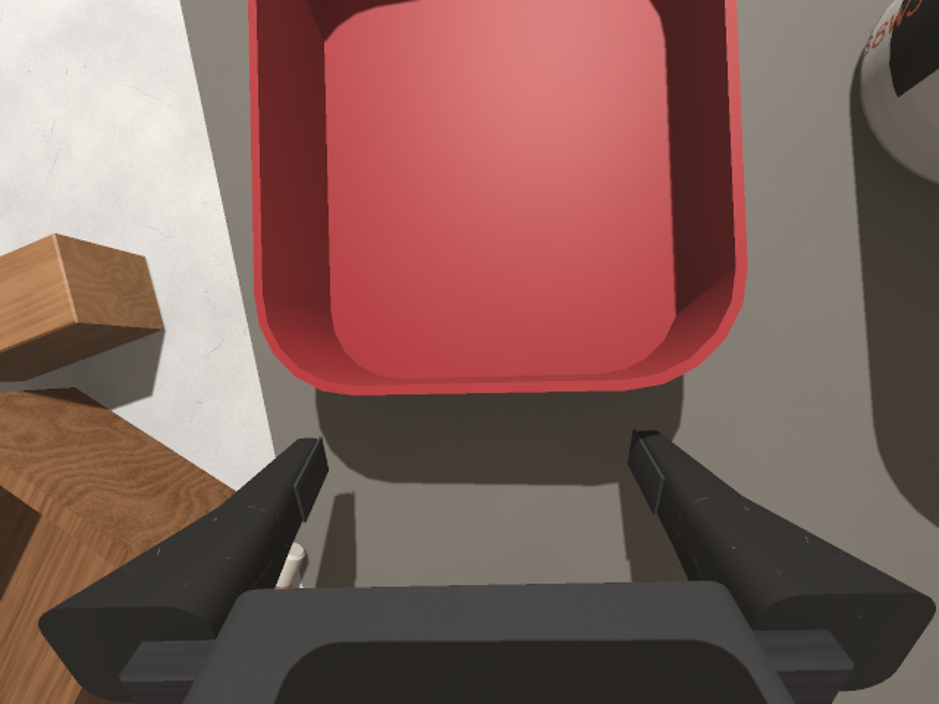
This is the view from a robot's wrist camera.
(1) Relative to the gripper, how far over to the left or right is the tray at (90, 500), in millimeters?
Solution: 107 left
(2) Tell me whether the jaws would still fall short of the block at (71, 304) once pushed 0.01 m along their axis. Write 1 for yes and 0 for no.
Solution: 1
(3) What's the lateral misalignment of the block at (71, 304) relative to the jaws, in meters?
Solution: 0.121 left
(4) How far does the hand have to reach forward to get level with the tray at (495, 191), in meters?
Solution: 0.049
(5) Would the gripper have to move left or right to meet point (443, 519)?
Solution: left
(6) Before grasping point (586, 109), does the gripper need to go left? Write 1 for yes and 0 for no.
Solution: 0
